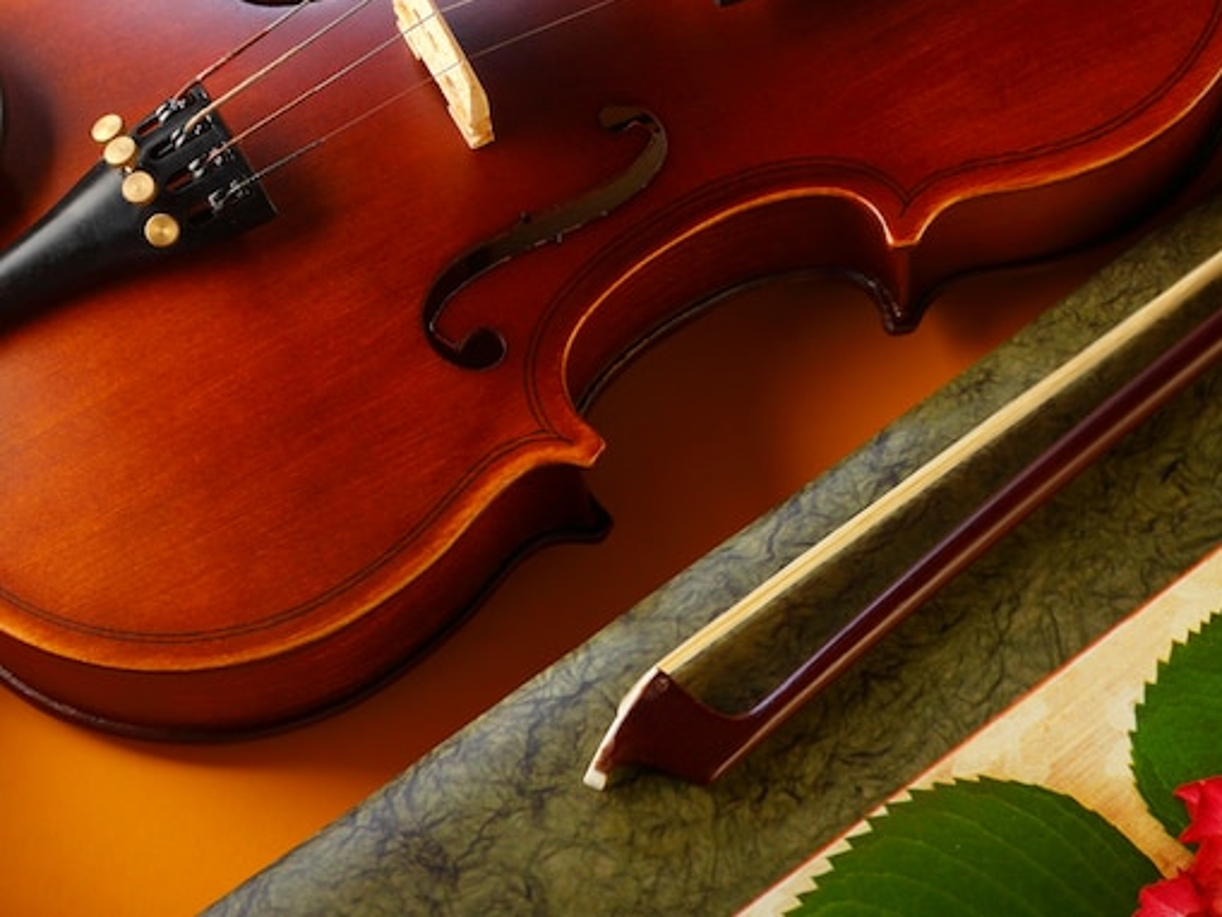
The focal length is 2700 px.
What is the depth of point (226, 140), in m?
0.505
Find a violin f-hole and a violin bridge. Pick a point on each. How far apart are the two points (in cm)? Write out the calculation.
Violin f-hole: at (538, 236), depth ≈ 51.7 cm
Violin bridge: at (435, 46), depth ≈ 51.6 cm
Gap in the image plane ≈ 4.1 cm
Depth gap = 51.7 - 51.6 = 0.1 cm
Distance = sqrt(gap in the image plane^2 + depth gap^2) = sqrt(4.1^2 + 0.1^2) = 4.1 cm
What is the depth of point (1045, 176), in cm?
53.2
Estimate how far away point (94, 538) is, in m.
0.490
